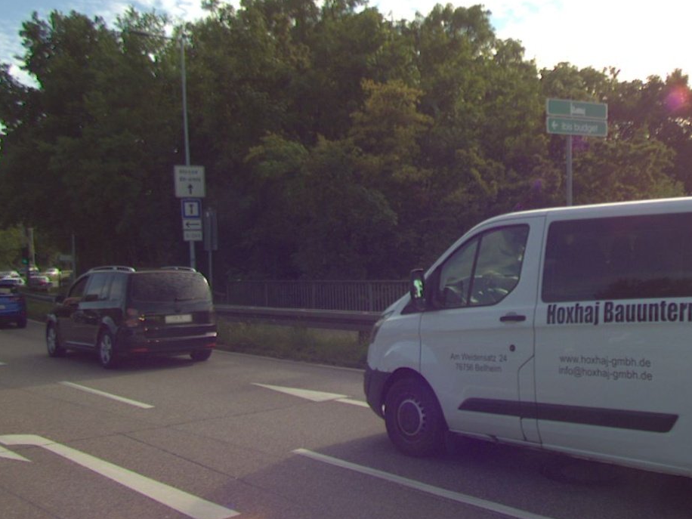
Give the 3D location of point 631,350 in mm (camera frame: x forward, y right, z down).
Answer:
(4482, 1765, 549)

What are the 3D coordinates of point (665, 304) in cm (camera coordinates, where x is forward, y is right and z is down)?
(422, 186, 26)

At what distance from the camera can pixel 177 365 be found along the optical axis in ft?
43.1

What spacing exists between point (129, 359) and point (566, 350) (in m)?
8.66

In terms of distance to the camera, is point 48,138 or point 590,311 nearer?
point 590,311

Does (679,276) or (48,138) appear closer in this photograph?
(679,276)

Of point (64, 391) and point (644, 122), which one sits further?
point (644, 122)

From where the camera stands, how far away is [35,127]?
123 ft

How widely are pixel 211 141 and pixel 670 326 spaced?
906 inches

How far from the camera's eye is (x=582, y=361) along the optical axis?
475cm

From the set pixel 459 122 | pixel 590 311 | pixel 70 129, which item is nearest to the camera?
pixel 590 311

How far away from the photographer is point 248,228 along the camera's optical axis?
83.8ft

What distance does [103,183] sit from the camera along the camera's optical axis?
26.7 m

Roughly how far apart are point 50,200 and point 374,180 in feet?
54.8

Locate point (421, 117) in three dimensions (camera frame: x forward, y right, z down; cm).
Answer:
(2124, 214, -390)

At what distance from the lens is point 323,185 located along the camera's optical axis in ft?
77.1

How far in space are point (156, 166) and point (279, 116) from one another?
8.25 metres

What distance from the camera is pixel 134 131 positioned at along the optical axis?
2809 centimetres

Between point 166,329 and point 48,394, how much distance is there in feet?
7.18

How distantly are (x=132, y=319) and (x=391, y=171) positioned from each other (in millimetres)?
9623

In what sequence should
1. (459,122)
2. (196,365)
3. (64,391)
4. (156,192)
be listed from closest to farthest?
(64,391)
(196,365)
(459,122)
(156,192)

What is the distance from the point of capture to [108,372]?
12.6m

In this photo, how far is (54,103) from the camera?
1341 inches
